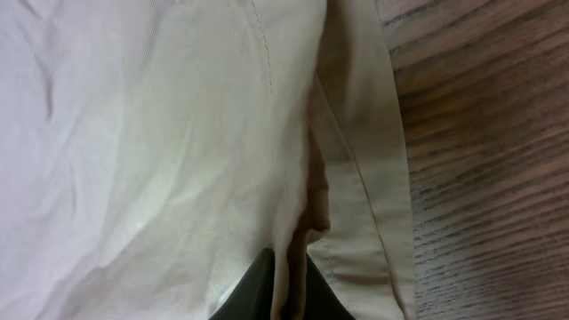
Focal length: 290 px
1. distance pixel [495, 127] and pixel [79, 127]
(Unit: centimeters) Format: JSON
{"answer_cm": 20.5}
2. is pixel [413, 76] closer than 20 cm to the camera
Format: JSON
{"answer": true}
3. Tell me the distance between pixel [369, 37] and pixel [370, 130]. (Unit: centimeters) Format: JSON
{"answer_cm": 3.6}
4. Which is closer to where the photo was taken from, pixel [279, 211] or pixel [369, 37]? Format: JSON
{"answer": "pixel [369, 37]"}
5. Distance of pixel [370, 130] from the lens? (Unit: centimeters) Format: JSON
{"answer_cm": 11.9}
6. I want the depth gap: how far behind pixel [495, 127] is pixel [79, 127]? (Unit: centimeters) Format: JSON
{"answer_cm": 6.2}
